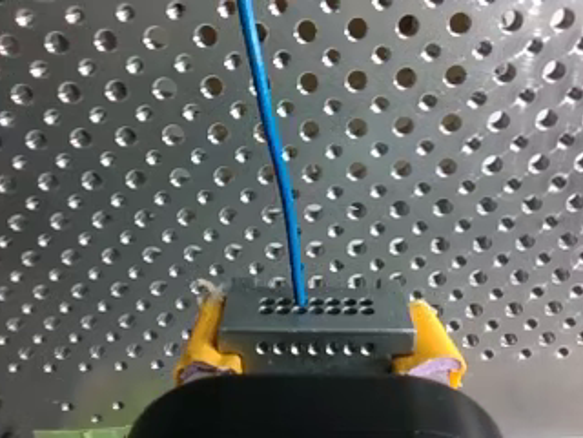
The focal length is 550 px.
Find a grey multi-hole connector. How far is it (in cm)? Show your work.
Position in the image: (341, 334)
Edge pixels: (221, 326), (412, 336)
Apparent span = √((412 − 221)² + (336 − 326)²) = 191 px
Actual span ≈ 4.4 cm
Depth = focal length × actual span / apparent span = 550 × 4.4 / 191 = 12.7 cm
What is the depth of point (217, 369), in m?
0.123
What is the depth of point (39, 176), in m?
0.250
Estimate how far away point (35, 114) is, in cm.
23.6
